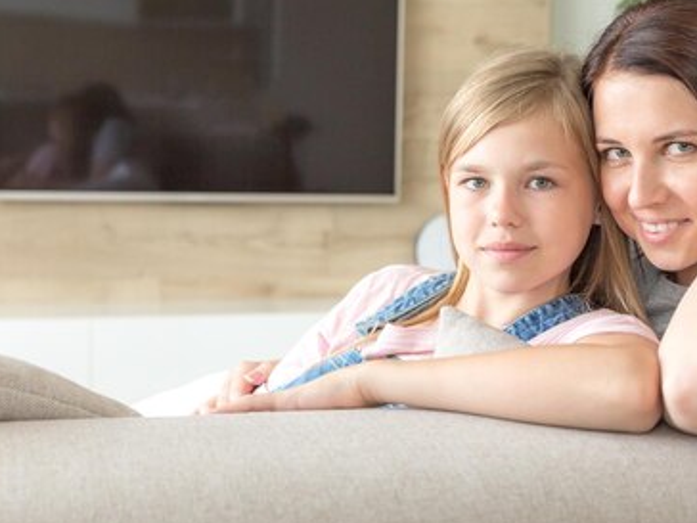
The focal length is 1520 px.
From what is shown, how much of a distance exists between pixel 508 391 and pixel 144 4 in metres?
3.58

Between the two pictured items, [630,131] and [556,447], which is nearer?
[556,447]

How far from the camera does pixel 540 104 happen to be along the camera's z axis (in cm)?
159

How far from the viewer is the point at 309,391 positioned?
1426mm

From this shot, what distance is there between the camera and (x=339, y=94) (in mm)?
4816

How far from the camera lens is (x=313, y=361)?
1873mm

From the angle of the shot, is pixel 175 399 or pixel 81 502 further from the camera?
pixel 175 399

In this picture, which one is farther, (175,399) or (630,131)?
(175,399)

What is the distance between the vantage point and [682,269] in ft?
5.24

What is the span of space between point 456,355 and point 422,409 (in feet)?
0.26

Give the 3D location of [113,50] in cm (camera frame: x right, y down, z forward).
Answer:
(-70, -63, 463)

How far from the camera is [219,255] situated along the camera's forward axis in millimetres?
4756

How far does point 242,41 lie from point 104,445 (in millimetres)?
3701

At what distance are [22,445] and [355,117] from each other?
3.76 m

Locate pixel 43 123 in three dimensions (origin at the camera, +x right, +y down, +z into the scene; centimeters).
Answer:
(-91, -41, 459)

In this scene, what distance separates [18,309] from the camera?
456cm

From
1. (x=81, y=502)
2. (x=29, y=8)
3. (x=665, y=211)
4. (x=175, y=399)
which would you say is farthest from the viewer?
(x=29, y=8)

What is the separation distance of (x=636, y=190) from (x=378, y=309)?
471mm

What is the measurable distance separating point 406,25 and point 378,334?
3.21 metres

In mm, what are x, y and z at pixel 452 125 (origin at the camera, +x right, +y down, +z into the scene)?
(112, -146, 1636)

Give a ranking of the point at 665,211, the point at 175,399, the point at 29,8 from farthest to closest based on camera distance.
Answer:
the point at 29,8
the point at 175,399
the point at 665,211

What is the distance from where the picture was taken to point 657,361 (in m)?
1.26

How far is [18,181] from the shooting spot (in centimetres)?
457
